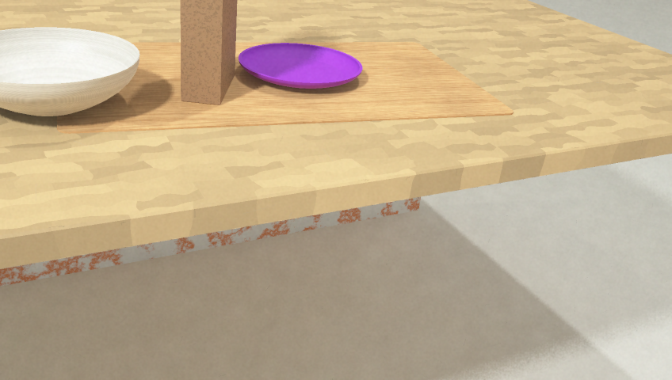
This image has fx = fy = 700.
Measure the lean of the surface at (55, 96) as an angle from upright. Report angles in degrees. 24 deg
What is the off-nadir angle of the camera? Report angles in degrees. 62 deg
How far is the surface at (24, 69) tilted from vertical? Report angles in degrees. 55 deg
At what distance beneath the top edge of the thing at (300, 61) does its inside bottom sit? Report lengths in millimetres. 13 mm
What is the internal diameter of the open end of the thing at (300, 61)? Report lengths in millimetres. 141 mm
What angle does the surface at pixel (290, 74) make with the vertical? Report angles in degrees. 90 deg
